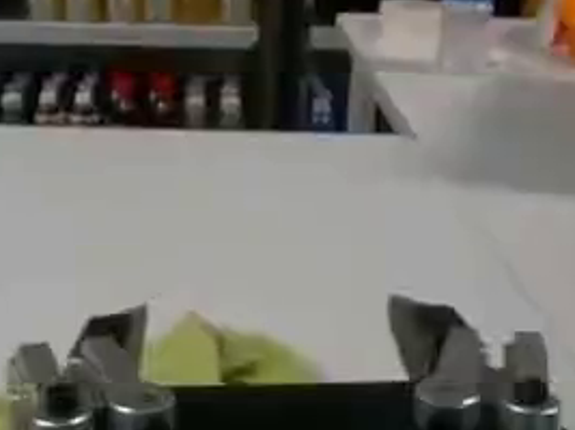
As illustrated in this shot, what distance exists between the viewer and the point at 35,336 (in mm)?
375

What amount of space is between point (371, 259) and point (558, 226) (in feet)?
0.516

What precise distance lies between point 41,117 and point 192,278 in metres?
1.040

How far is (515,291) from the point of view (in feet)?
1.467

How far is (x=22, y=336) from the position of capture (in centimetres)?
37.4

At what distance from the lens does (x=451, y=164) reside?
2.061 ft

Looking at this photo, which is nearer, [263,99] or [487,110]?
[487,110]

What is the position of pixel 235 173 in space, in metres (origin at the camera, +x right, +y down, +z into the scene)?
(-0.043, -0.035, 0.579)

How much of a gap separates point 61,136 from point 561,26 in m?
0.758

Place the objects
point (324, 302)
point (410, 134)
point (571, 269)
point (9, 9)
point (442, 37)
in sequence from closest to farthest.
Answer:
point (324, 302)
point (571, 269)
point (410, 134)
point (442, 37)
point (9, 9)

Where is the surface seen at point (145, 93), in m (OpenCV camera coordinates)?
(-0.283, -0.242, 1.394)

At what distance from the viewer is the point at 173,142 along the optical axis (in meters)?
0.628

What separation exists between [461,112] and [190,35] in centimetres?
70.4

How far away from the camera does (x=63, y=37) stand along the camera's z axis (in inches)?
50.91

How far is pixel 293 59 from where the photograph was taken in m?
1.264

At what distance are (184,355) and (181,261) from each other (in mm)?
95

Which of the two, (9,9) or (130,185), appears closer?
(130,185)

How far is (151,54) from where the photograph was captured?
1490 mm

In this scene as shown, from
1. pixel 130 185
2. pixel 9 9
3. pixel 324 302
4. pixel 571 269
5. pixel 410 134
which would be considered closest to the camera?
pixel 324 302

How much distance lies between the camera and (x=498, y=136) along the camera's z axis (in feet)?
2.294

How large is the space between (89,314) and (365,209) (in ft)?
0.745

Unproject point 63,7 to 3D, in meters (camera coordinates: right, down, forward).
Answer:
(-0.421, -0.389, 1.296)

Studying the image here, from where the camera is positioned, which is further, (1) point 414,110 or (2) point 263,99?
(2) point 263,99
